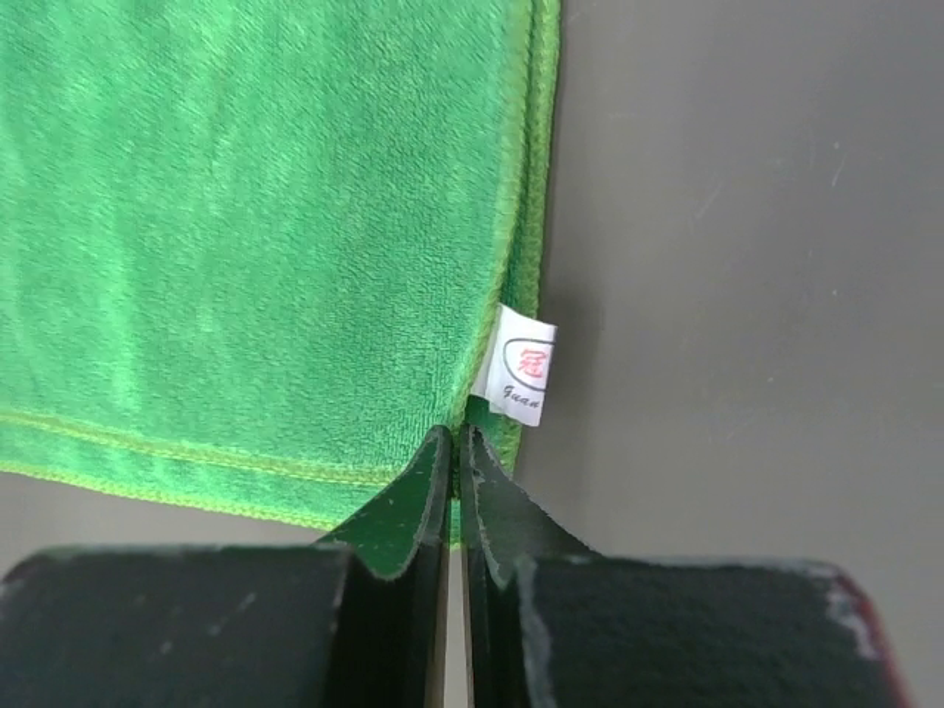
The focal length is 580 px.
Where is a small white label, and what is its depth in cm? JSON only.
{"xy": [512, 375], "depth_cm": 14.6}
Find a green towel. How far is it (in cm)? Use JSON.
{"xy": [273, 205], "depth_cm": 15.4}
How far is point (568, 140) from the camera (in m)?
0.14
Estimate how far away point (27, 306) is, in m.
0.18
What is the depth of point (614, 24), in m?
0.13
